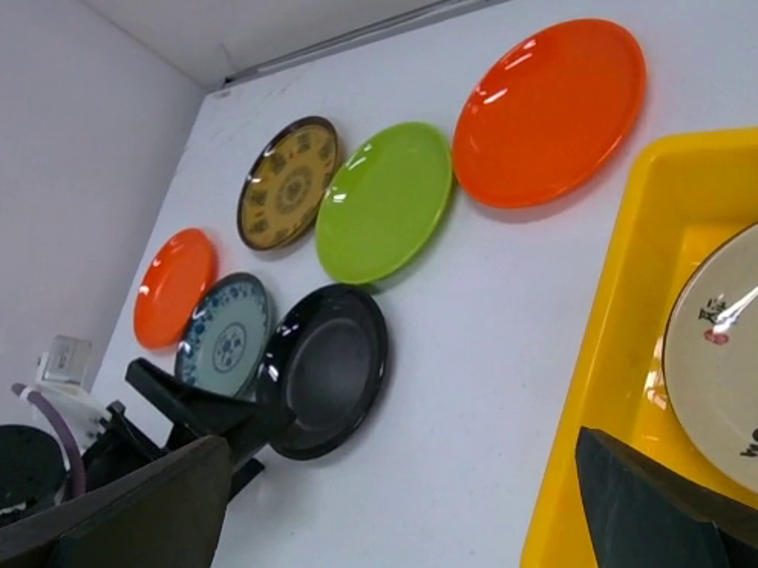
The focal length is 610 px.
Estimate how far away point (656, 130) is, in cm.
38.6
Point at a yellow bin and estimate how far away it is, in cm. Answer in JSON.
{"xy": [702, 187], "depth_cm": 31.8}
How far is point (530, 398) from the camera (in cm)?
38.5
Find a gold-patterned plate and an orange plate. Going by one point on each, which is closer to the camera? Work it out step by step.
Gold-patterned plate: at (290, 176), depth ~ 63.2 cm
Orange plate: at (552, 110), depth ~ 43.7 cm
Depths: 43.7 < 63.2
Answer: orange plate
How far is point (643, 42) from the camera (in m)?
0.412
